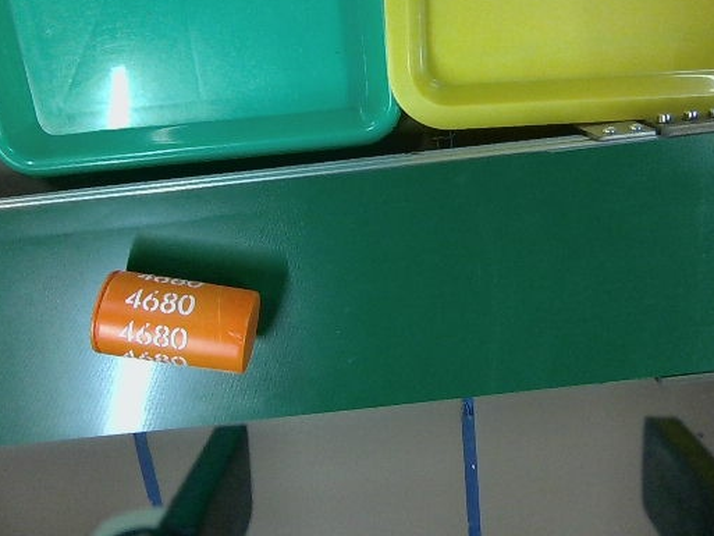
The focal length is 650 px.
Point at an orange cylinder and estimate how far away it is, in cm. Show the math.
Location: (160, 319)
Opposite edges: (95, 308), (256, 334)
Span in pixels = √((256 − 95)² + (334 − 308)²) = 163 px
Physical span ≈ 8.6 cm
Distance = focal length × physical span ÷ span in pixels = 650 × 8.6 ÷ 163 = 34.3 cm
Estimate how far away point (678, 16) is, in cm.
40.1
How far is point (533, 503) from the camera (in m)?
0.51
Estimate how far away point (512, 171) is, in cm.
35.6
